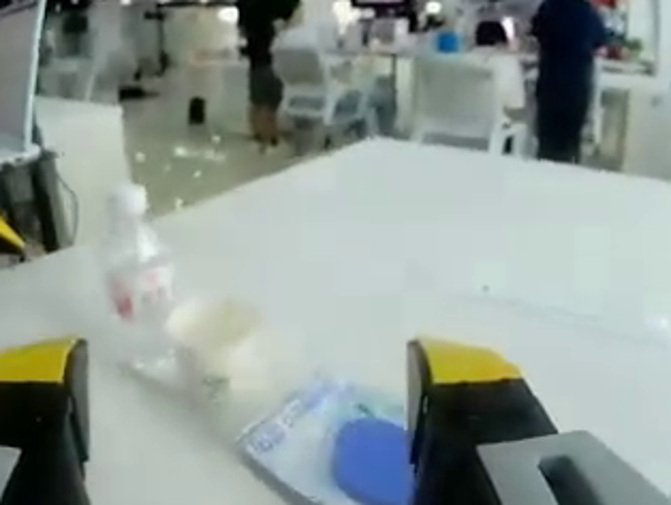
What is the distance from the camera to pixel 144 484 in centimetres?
27.9

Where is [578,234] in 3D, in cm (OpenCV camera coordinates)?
(38.2, -0.7, 64.2)

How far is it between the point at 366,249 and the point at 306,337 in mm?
209

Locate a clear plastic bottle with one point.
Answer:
(137,281)

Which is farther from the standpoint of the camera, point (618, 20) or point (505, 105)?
point (618, 20)

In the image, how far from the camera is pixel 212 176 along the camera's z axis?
3.256 meters

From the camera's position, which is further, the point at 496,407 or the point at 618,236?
the point at 618,236

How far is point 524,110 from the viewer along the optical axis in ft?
7.815

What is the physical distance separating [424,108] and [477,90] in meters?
0.375

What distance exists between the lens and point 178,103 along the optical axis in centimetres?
468.8

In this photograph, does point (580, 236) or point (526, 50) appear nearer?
point (580, 236)

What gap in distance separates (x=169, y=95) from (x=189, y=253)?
475.7 cm

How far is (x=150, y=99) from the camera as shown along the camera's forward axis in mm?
4664

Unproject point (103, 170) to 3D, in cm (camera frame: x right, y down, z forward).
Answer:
(-107.3, -35.6, 189.2)

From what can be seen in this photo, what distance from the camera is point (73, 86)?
143.96 inches

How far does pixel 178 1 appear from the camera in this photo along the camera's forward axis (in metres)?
4.422

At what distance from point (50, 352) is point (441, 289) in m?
0.483

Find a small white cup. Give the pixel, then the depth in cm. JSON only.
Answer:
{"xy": [212, 332], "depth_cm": 33.3}

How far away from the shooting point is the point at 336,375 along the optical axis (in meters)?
0.404
